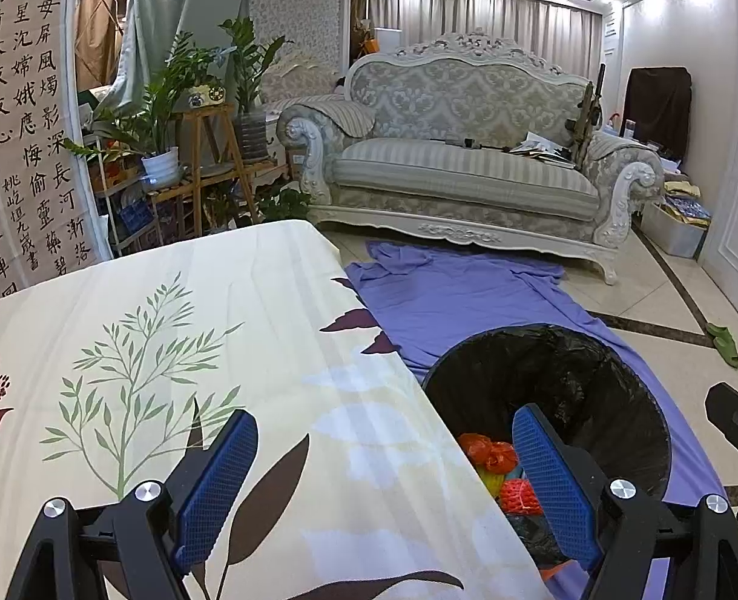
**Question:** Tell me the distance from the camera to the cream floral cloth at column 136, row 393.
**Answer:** 24 centimetres

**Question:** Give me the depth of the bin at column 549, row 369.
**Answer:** 41 centimetres

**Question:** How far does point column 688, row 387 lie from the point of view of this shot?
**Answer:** 97 centimetres

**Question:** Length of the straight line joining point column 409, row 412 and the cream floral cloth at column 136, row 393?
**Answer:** 21 centimetres

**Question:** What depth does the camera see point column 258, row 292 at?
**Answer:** 35 centimetres

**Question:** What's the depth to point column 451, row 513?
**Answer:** 17 centimetres

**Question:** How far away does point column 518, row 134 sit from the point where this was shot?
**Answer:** 188 centimetres

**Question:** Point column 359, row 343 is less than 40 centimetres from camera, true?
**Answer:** Yes

